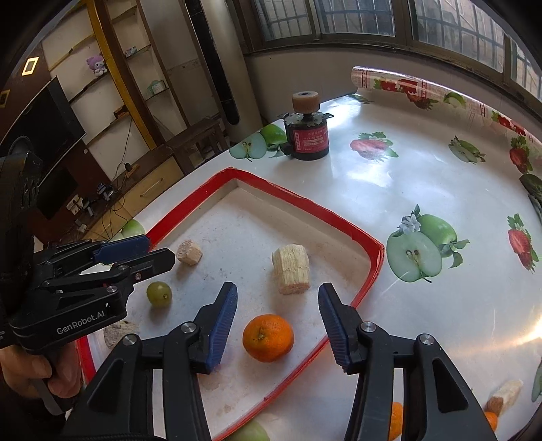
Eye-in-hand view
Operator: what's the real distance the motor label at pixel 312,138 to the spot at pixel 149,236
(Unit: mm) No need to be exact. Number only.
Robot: 235
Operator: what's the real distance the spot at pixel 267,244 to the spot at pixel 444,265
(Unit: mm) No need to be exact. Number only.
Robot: 176
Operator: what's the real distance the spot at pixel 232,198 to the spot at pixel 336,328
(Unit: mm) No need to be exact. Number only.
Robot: 207
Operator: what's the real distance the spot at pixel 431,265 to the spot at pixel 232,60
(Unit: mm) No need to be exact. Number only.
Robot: 1902
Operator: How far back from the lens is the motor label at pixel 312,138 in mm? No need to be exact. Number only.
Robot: 248
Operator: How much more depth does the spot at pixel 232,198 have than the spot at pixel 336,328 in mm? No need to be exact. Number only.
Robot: 170
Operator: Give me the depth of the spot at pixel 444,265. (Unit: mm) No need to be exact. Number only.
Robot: 147
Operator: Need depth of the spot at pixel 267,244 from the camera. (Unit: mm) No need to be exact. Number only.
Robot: 201
